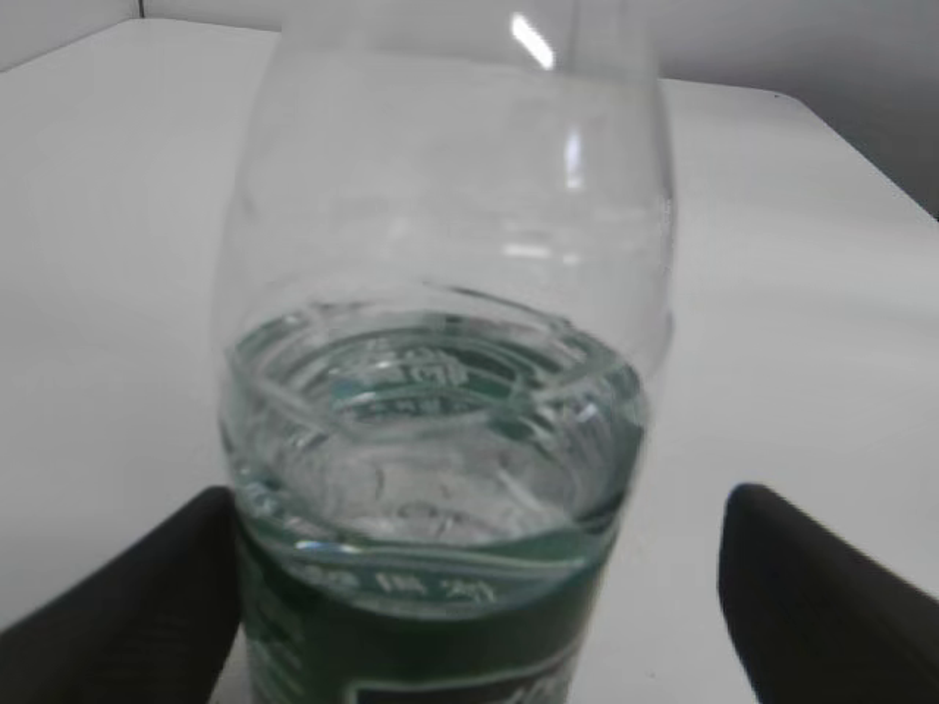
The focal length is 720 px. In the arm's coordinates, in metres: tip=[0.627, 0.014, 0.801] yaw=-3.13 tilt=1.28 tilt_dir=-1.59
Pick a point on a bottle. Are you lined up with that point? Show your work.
Bottle: at (367, 304)
Spot straight below the gripper: below the image
Gap right in the image ≈ -0.037 m
Gap up in the image ≈ 0.159 m
Image right, in the arm's axes = (cos(yaw), sin(yaw)) = (cos(-3.13), sin(-3.13)) = (-1.000, -0.012)
Image up, in the arm's axes = (-sin(yaw), cos(yaw)) = (0.012, -1.000)
Move = gap right × image right + gap up × image up = -0.037 × (-1.000, -0.012) + 0.159 × (0.012, -1.000) = (0.039, -0.159) m
Goal = tip + move = (0.627, 0.014) + (0.039, -0.159) = (0.666, -0.145) m
Length of the move = √(0.039² + (-0.159)²) = 0.164 m
Lined up (within 0.02 m)? 0.164 ≥ 0.02, so no
